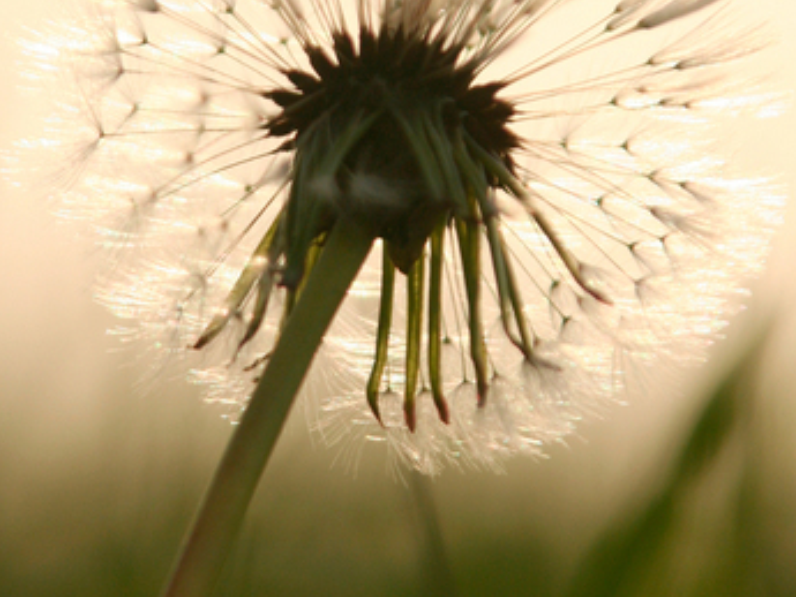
Check whether the width of the dark center of seed head @ (x=393, y=132) is under 0.03 m.
1) Yes
2) No
Answer: 1)
